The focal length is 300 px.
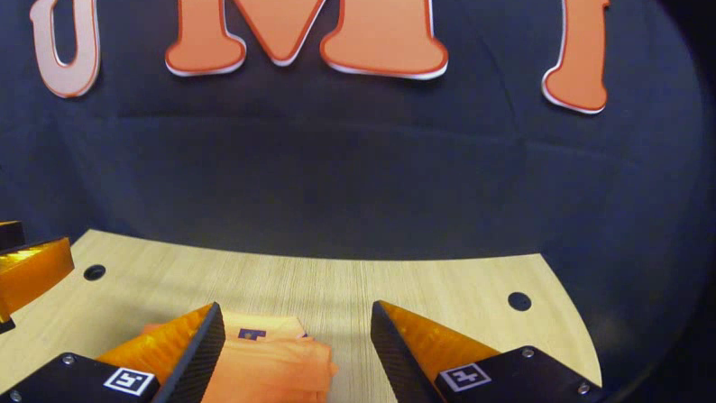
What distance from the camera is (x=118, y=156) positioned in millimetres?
365

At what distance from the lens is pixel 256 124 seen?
1.183ft

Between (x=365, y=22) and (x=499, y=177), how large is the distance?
340 mm

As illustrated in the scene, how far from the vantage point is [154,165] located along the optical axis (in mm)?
387

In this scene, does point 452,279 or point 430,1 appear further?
point 452,279

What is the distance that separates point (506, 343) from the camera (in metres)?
0.397

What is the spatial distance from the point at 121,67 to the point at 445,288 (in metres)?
0.693

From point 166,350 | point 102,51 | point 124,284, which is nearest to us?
point 166,350

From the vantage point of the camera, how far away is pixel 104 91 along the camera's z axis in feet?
0.939

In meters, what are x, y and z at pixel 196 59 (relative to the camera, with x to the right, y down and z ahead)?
(-0.199, -0.213, 0.289)

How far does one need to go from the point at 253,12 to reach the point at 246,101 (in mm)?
138

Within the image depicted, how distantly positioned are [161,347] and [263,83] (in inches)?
13.58

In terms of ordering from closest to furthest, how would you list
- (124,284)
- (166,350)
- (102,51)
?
(166,350) < (102,51) < (124,284)

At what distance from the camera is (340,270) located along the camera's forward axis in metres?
0.543

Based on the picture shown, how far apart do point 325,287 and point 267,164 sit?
0.268 metres

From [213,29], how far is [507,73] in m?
0.404

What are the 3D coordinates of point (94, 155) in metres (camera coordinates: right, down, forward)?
(-0.470, -0.093, 0.355)

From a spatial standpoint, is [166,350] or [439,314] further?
[439,314]

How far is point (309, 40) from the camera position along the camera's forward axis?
0.964 ft

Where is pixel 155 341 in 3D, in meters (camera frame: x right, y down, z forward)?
(-0.078, 0.069, 0.085)

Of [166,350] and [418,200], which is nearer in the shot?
[166,350]

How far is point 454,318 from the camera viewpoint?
1.478 ft

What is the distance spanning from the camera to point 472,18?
11.26 inches
